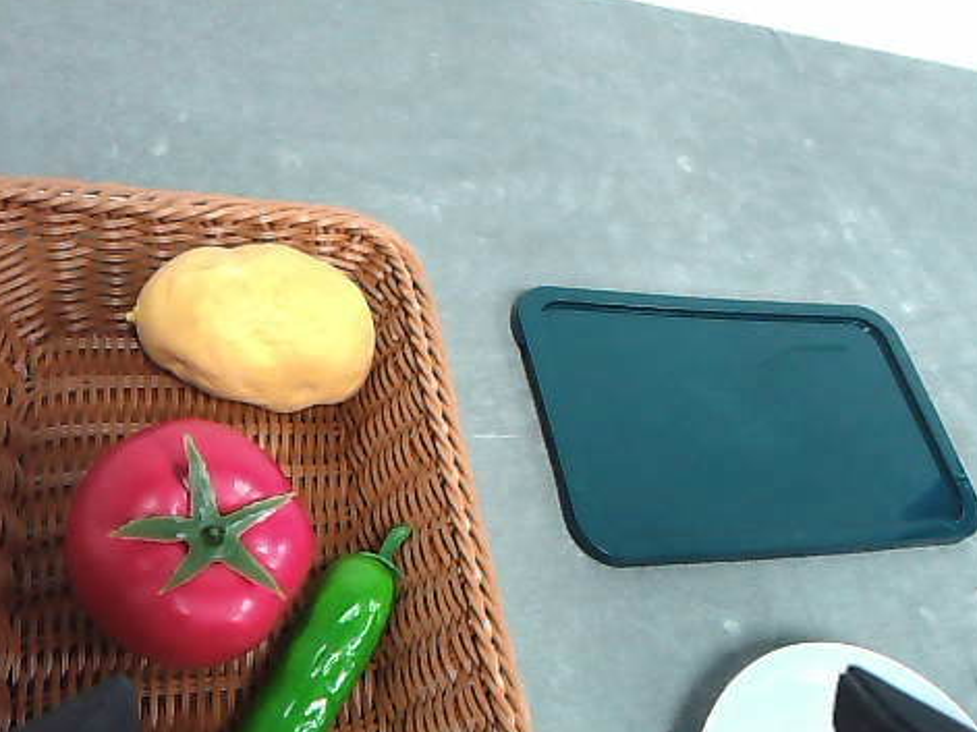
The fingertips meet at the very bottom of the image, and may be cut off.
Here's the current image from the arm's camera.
The distance from the gripper fingertips to the green pepper is what?
[a] 99 mm
[b] 216 mm
[c] 46 mm
[d] 469 mm
[b] 216 mm
What's the horizontal offset of the tomato from the tool tip in this view?
[a] left: 95 mm
[b] right: 95 mm
[a] left: 95 mm
how far till the fingertips are even with the tomato
[a] 163 mm
[b] 61 mm
[c] 100 mm
[a] 163 mm
